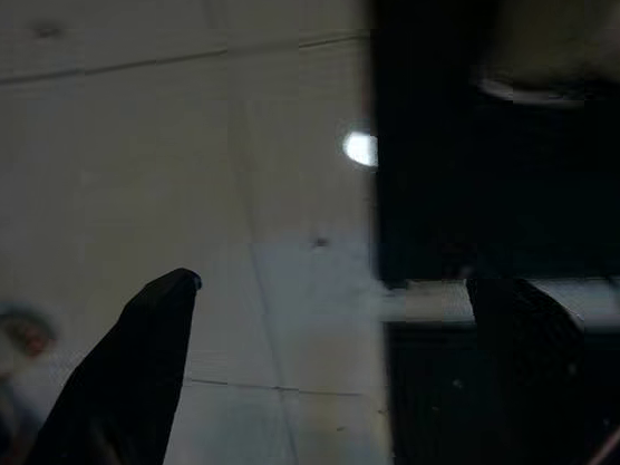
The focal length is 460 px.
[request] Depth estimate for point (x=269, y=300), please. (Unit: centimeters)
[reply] That's 70.5 centimeters.
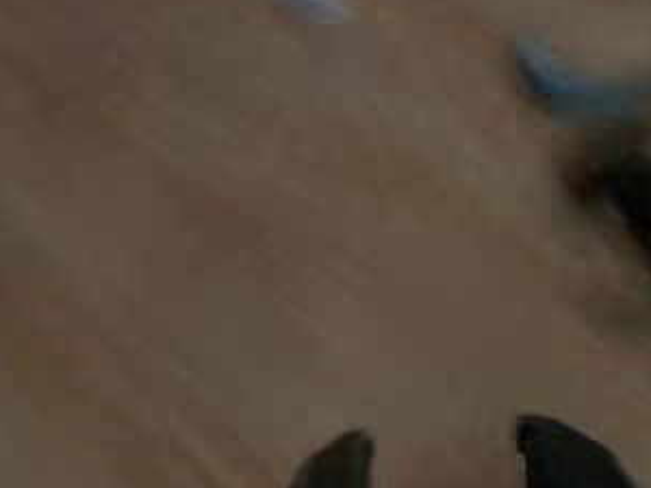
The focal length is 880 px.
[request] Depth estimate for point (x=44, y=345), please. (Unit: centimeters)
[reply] That's 22.0 centimeters.
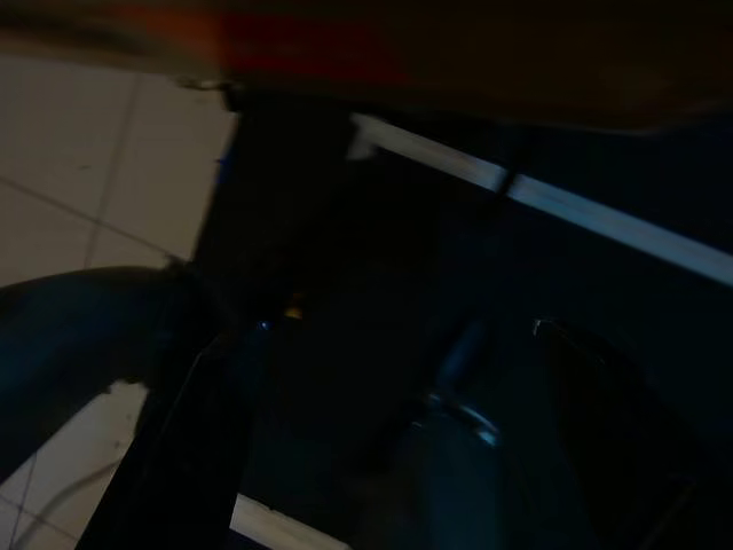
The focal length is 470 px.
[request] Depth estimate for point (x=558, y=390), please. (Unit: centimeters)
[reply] That's 9.8 centimeters.
